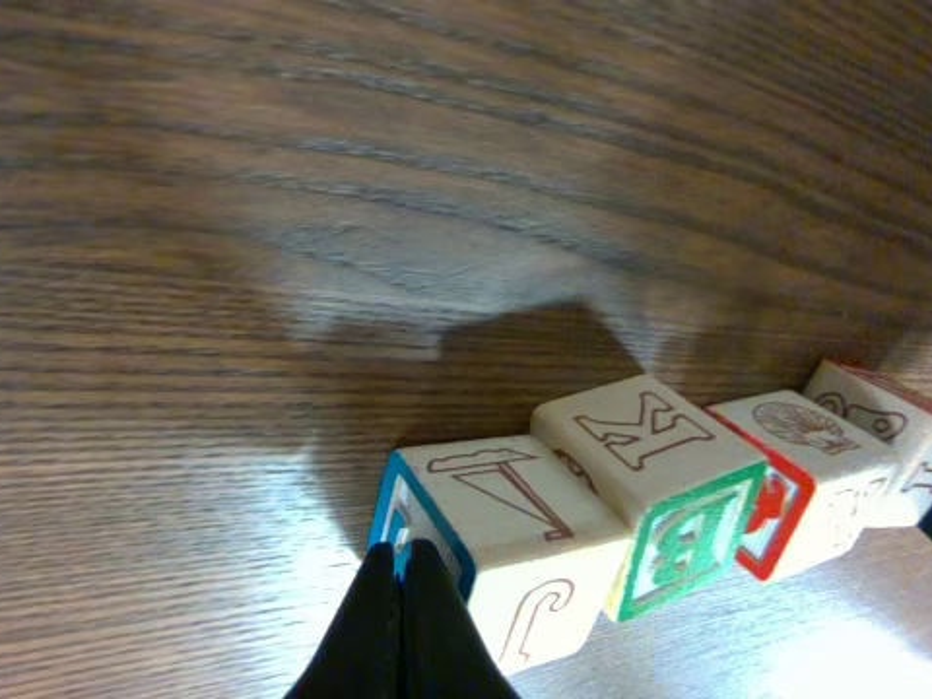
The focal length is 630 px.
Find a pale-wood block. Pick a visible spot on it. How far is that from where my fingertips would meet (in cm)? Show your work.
Where the fingertips would meet: pixel (401, 574), depth ~ 9.5 cm
Pale-wood block: pixel (830, 463), depth ~ 13.0 cm
Forward = object depth - fingertip depth = 13.0 - 9.5 = 3.5 cm
Right of the fingertips ~ 8.9 cm
Down from the fingertips ~ -1.1 cm
Straight-line distance = sqrt(forward**2 + right**2 + down**2) = sqrt(3.5**2 + 8.9**2 + (-1.1)**2) = 9.6 cm
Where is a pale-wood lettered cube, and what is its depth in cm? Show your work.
Location: (480, 496)
Edges: (407, 449), (593, 622)
Size in pixels = sqrt((593 - 407)**2 + (622 - 449)**2) = 254 px
Physical size ~ 4.2 cm
Distance = focal length * physical size / size in pixels = 630 * 4.2 / 254 = 10.4 cm
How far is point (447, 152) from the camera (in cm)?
9.0
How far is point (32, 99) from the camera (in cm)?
6.6
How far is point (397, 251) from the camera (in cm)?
9.4
